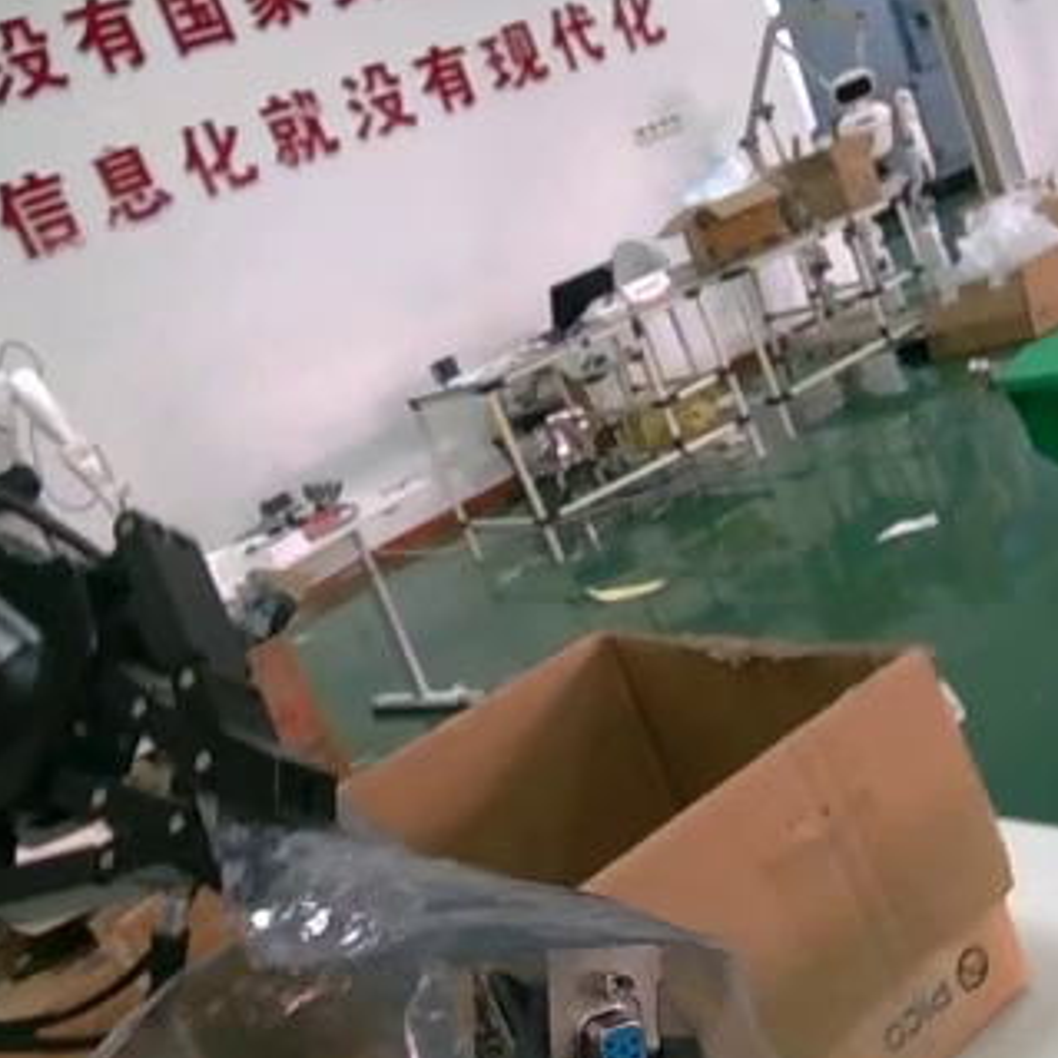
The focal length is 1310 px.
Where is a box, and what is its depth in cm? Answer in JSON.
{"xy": [781, 800], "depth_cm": 49.4}
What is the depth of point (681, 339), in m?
5.222
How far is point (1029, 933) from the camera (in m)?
0.602
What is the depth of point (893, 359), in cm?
539.0
